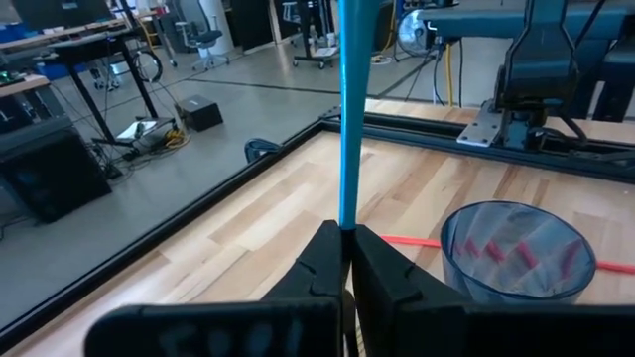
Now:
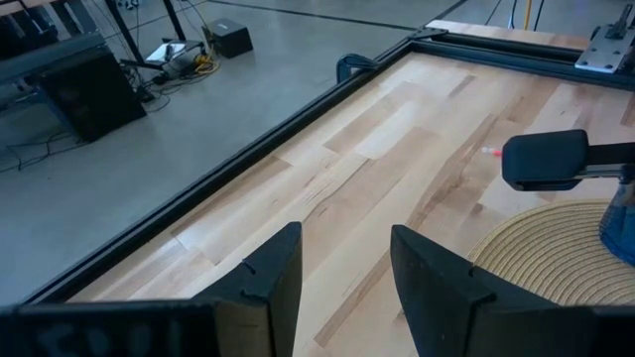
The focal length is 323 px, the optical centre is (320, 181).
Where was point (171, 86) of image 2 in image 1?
[140, 162]
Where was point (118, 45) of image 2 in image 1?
[90, 125]
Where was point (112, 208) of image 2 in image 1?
hidden
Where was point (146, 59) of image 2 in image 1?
[116, 137]
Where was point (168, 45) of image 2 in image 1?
[139, 123]
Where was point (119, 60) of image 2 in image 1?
[89, 140]
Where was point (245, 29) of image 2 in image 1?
[214, 104]
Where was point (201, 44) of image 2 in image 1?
[173, 120]
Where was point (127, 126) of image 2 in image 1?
[90, 204]
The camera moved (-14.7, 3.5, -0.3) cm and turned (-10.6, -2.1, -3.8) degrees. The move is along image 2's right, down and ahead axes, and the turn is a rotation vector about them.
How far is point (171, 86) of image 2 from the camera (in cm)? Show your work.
In image 1: (140, 162)
Lens distortion: small
With the camera's turn undone = (140, 162) rotated by (10.6, 2.1, 3.8) degrees = (153, 90)
Parallax in x = 153 - 171 = -18 px
Pixels from centre = 153 - 320 = -167 px
Depth = (focal length * move right - pixels from centre * move ahead) / parallax = (323 * (-14.7) - (-167) * (-0.3)) / (-18) = (-4748.1 - 50.1) / (-18) = -4798.2 / (-18) = 266.6 cm
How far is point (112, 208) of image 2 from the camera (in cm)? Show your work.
In image 1: hidden, so can't triangulate
Depth by eye: about 169.8 cm
